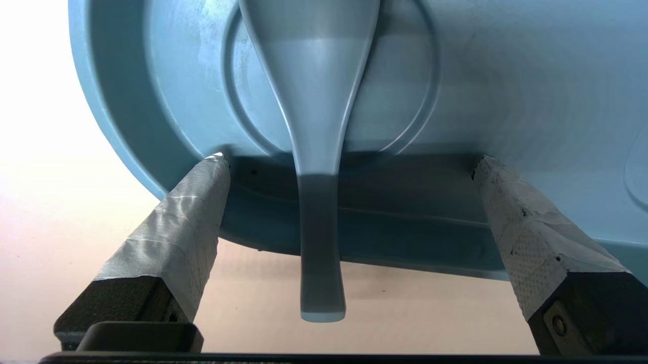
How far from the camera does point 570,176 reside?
0.135 m

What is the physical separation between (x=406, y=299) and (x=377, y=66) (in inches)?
6.41

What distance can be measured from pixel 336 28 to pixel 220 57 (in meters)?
0.044

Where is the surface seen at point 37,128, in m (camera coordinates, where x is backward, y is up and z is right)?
(-0.166, 0.029, -0.146)

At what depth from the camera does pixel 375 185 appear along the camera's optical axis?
14.4 cm

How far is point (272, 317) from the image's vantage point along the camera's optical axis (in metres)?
0.238

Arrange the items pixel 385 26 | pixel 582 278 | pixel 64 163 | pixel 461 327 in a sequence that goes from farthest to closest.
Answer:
1. pixel 461 327
2. pixel 64 163
3. pixel 385 26
4. pixel 582 278

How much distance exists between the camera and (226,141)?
0.131 meters

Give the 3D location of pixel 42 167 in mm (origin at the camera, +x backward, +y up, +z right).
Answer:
(-178, 10, -154)

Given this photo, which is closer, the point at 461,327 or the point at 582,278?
the point at 582,278

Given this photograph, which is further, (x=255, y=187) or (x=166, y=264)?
(x=255, y=187)

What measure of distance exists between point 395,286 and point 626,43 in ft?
0.542

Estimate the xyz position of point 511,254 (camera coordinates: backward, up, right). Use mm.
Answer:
(-95, -20, 54)

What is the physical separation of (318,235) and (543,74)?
99mm

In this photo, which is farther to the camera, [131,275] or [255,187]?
[255,187]

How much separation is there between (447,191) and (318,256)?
2.53 inches

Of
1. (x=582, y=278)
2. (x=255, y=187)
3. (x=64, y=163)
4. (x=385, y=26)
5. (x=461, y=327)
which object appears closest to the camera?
(x=582, y=278)

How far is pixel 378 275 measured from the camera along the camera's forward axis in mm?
212

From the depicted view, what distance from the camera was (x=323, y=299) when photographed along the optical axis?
0.124 meters

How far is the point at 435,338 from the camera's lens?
24.4 cm

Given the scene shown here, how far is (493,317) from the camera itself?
0.754ft

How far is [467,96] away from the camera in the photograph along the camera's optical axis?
0.403 ft

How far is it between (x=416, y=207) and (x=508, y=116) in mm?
51
